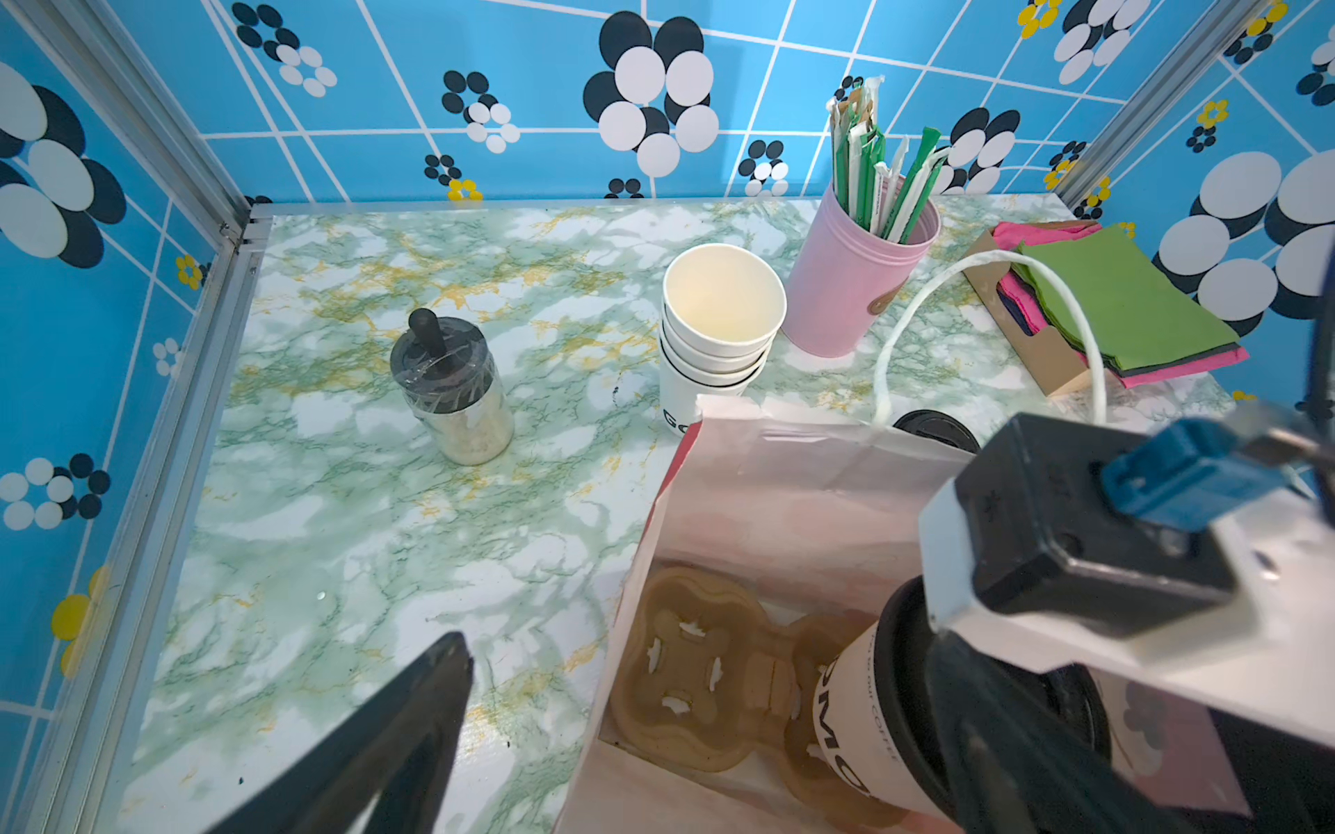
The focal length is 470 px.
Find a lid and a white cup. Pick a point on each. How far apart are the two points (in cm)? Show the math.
Lid: at (442, 366), depth: about 31.7 cm
White cup: at (725, 302), depth: about 37.0 cm
Gap in the image plane: about 20.2 cm
Depth gap = 37.0 - 31.7 = 5.3 cm
Straight-line distance = sqrt(gap in the image plane^2 + depth gap^2) = sqrt(20.2^2 + 5.3^2) = 20.9 cm
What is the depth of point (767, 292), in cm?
35.0
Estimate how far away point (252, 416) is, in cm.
38.8
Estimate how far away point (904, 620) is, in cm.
20.5
